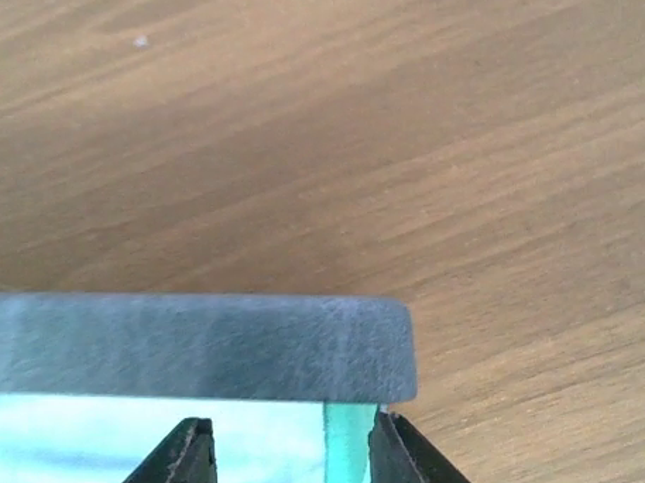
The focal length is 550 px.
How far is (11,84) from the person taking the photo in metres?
0.188

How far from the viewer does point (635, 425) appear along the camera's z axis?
161 mm

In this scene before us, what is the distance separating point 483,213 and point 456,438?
68 mm

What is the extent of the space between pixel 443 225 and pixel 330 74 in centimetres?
6.1

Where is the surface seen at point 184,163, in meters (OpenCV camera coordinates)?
(-0.046, -0.026, 0.180)

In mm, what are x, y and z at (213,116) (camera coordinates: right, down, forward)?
(-36, -41, 183)

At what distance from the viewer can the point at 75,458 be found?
163 mm

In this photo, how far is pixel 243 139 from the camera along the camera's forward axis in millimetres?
181

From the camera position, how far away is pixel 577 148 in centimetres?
17.5

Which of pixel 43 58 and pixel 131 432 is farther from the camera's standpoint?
pixel 43 58

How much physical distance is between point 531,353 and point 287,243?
80 mm

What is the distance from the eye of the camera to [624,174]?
17.3 cm

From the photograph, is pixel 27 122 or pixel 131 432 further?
pixel 27 122

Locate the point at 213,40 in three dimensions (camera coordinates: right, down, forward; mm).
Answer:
(-37, -68, 187)

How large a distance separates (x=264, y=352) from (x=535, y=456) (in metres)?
0.111

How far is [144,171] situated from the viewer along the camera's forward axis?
181mm

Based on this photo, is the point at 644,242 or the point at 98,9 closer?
the point at 644,242

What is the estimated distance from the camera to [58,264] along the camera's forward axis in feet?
0.580

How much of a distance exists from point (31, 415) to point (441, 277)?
0.134 m

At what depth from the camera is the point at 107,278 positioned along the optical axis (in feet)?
0.575

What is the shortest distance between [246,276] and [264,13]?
8.9 centimetres
